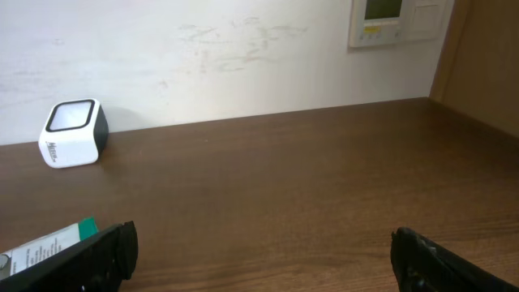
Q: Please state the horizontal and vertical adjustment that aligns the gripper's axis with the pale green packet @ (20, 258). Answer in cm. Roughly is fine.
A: In the gripper's frame, pointing the fingers straight at the pale green packet @ (20, 258) calls for a shift of 26 cm to the left and 16 cm down.
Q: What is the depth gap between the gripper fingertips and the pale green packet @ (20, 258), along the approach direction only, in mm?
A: Close to 133 mm.
